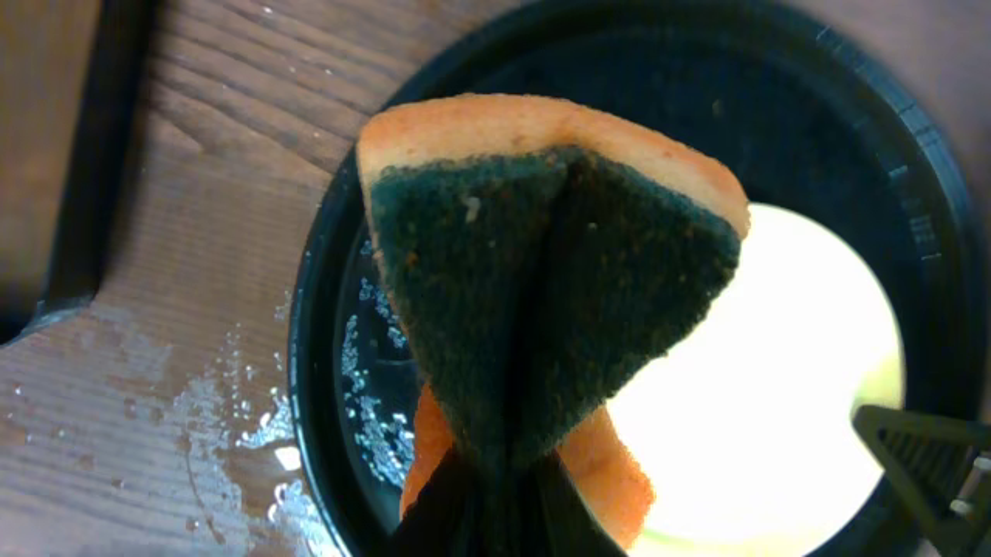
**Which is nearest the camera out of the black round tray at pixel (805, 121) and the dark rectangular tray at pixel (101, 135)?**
dark rectangular tray

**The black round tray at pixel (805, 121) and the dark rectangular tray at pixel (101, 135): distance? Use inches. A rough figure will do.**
13

